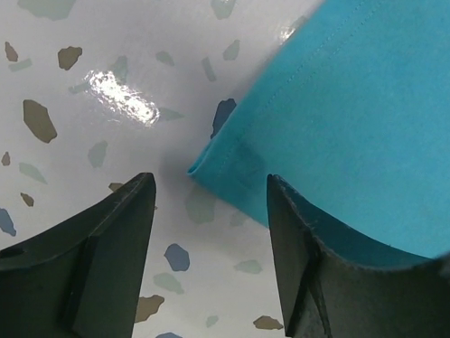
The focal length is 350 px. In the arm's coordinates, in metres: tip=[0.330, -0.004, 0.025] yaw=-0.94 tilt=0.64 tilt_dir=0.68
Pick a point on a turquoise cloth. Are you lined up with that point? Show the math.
Turquoise cloth: at (380, 111)
Going straight down, the gripper lands at: (211, 170)
Offset right in the picture ≈ 0.074 m
Offset up in the picture ≈ 0.029 m
Picture right, in the arm's axes = (cos(yaw), sin(yaw)) = (cos(-0.94), sin(-0.94)) = (0.590, -0.808)
Picture up, in the arm's axes = (-sin(yaw), cos(yaw)) = (0.808, 0.590)
Move = offset right × picture right + offset up × picture up = 0.074 × (0.590, -0.808) + 0.029 × (0.808, 0.590) = (0.067, -0.043) m
Goal = tip + move = (0.330, -0.004) + (0.067, -0.043) = (0.397, -0.047) m
Distance to move = √(0.067² + (-0.043)²) = 0.080 m
Lined up (within 0.02 m)? 0.080 ≥ 0.02, so no
